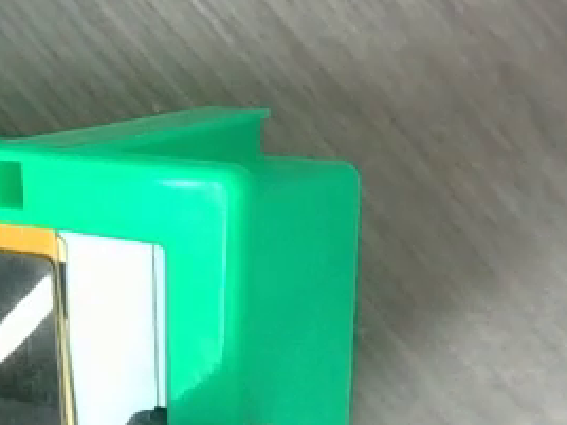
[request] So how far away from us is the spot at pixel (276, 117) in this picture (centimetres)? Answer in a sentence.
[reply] The camera sees the spot at pixel (276, 117) at a depth of 22cm.
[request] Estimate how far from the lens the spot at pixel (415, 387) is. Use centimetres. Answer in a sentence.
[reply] The z-distance from the camera to the spot at pixel (415, 387) is 23cm.
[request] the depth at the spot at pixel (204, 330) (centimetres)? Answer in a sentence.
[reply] The range from the camera to the spot at pixel (204, 330) is 12cm.
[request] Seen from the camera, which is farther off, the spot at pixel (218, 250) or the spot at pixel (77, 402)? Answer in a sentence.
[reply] Out of the spot at pixel (218, 250) and the spot at pixel (77, 402), the one further from the camera is the spot at pixel (77, 402).
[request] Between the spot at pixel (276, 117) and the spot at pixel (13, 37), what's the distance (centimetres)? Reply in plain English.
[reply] Straight-line distance, the spot at pixel (276, 117) to the spot at pixel (13, 37): 7cm.
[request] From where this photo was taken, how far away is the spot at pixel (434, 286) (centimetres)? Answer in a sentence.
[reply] Seen from the camera, the spot at pixel (434, 286) lies at a depth of 22cm.
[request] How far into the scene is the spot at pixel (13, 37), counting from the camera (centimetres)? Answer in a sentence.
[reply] The distance from the camera to the spot at pixel (13, 37) is 23cm.
